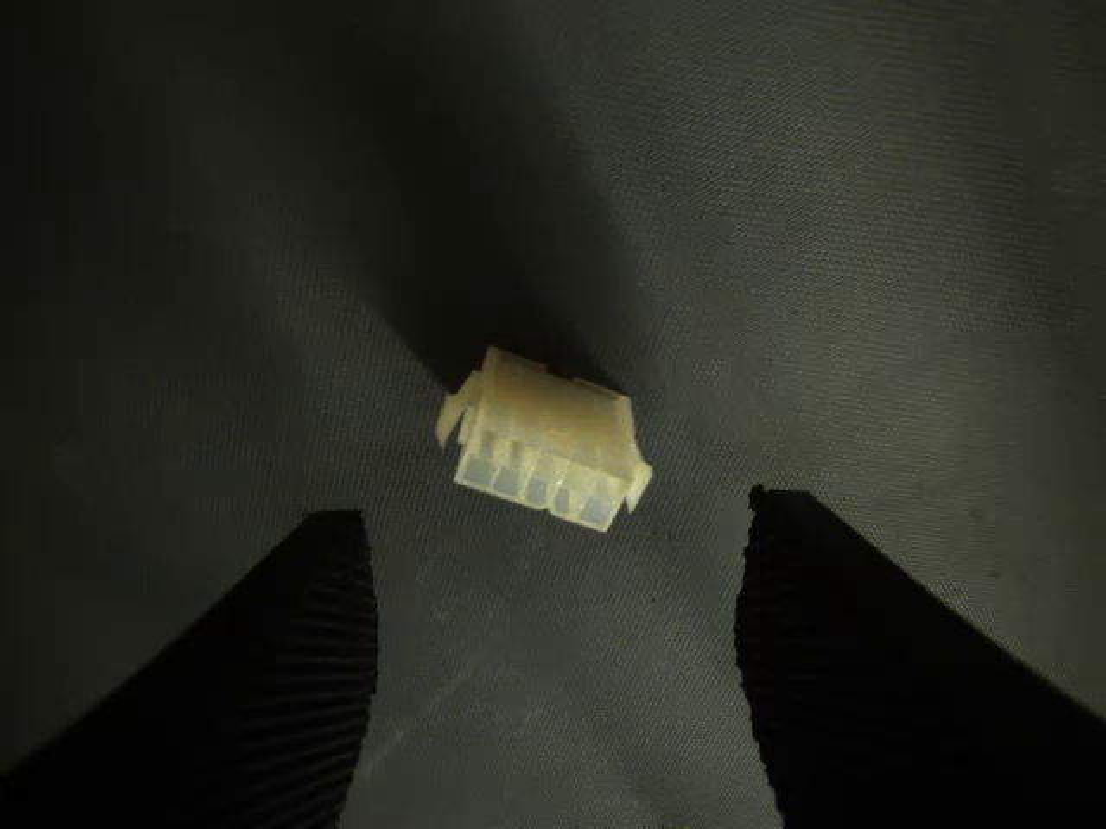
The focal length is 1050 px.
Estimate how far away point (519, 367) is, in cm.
16.1
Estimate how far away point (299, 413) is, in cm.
16.6
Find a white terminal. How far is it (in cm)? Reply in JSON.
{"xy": [541, 444], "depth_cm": 14.8}
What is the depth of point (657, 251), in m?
0.155
